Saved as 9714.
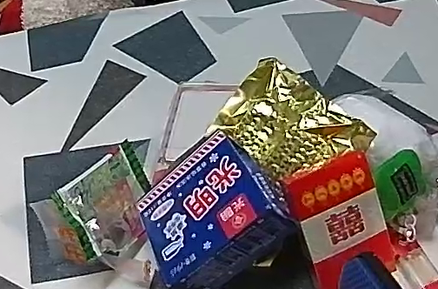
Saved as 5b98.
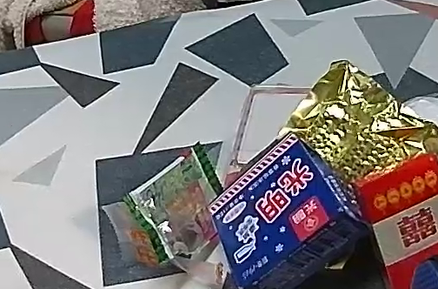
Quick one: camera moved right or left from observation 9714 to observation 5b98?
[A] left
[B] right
[A] left
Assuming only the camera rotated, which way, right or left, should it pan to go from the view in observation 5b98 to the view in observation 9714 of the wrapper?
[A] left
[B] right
[B] right
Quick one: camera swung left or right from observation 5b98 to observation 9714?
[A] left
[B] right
[B] right
